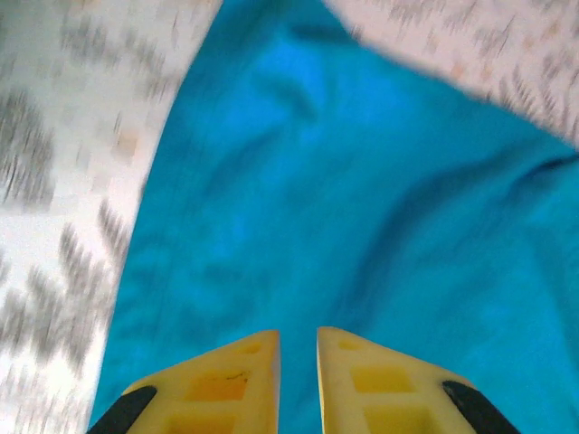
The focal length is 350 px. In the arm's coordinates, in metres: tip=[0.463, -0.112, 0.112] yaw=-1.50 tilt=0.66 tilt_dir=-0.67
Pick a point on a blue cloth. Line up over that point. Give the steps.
Blue cloth: at (330, 187)
Where the gripper would land: (215, 291)
Gap right in the image ≈ 0.066 m
Gap up in the image ≈ 0.053 m
Image right, in the arm's axes = (cos(yaw), sin(yaw)) = (cos(-1.50), sin(-1.50)) = (0.071, -0.997)
Image up, in the arm's axes = (-sin(yaw), cos(yaw)) = (0.997, 0.071)
Move = gap right · image right + gap up · image up = 0.066 · (0.071, -0.997) + 0.053 · (0.997, 0.071) = (0.058, -0.062) m
Goal = tip + move = (0.463, -0.112) + (0.058, -0.062) = (0.521, -0.174) m
Distance to move = √(0.058² + (-0.062)²) = 0.085 m
Lined up before moving (within 0.02 m)? 0.085 ≥ 0.02, so no
